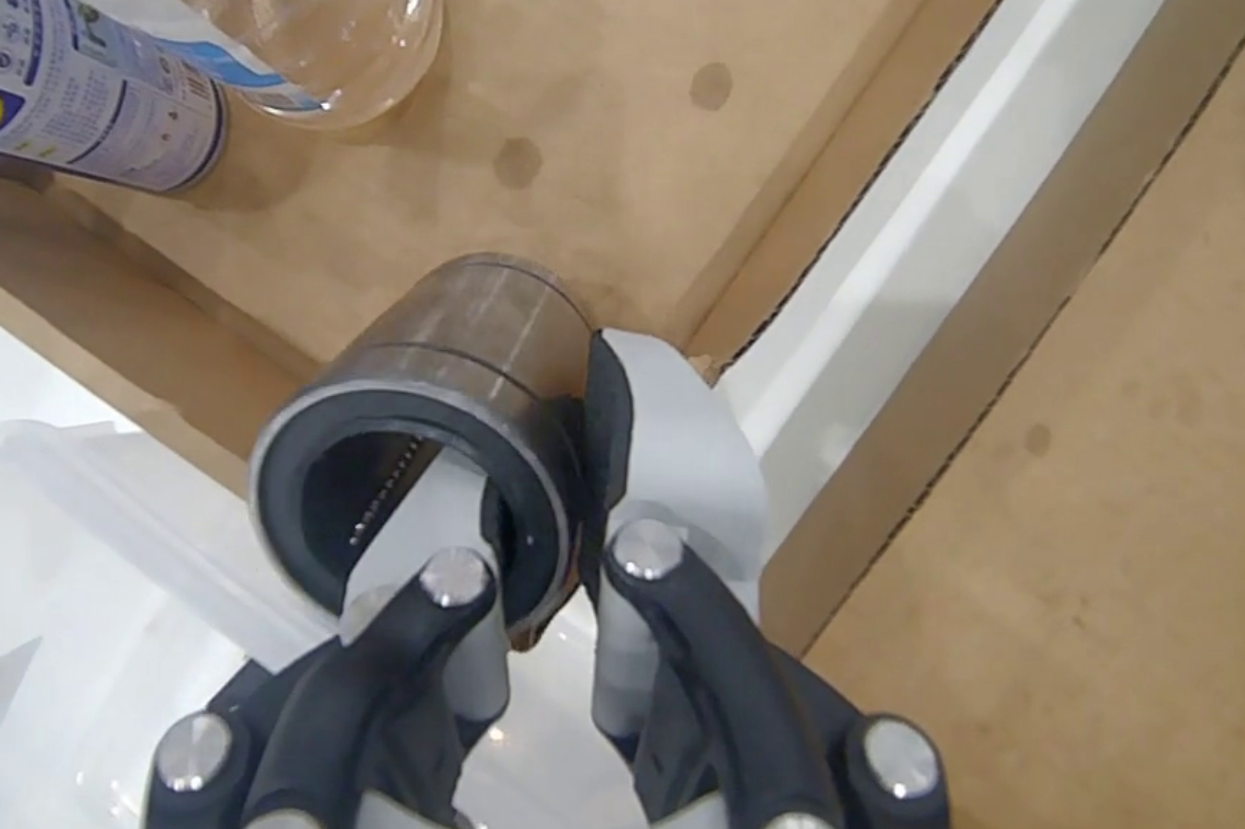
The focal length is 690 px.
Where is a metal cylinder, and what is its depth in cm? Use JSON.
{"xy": [477, 364], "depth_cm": 10.6}
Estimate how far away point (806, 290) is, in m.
0.19
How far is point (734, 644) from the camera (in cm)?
7.6
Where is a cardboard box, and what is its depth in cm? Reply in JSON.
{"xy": [1173, 606], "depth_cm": 19.1}
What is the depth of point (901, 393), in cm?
18.2
